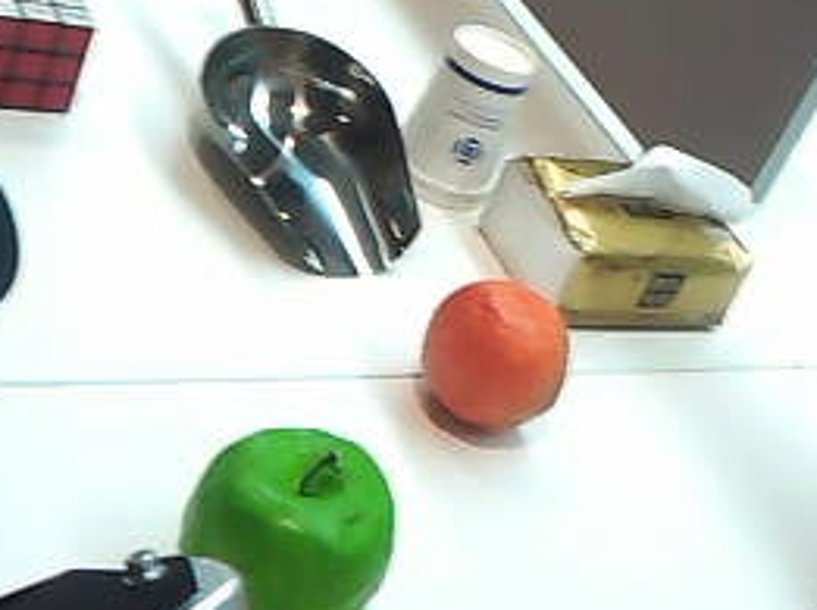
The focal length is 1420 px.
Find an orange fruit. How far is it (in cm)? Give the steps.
Pixel: (493, 351)
Edges: (496, 279), (496, 436)
Span in the image = 436 − 279 = 157 px
Actual span ≈ 7.7 cm
Distance from the camera = focal length × actual span ÷ span in the image = 1420 × 7.7 ÷ 157 = 69.6 cm
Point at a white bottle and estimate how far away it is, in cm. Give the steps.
Pixel: (480, 107)
Edges: (429, 205), (503, 32)
Span in the image = √((503 − 429)² + (205 − 32)²) = 188 px
Actual span ≈ 11.7 cm
Distance from the camera = focal length × actual span ÷ span in the image = 1420 × 11.7 ÷ 188 = 88.4 cm
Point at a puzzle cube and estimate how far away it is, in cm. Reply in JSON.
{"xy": [20, 39], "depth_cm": 75.2}
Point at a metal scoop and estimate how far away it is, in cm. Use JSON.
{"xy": [305, 151], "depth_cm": 81.1}
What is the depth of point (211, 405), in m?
0.65
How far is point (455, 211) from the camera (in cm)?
88.5
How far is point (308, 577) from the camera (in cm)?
51.4
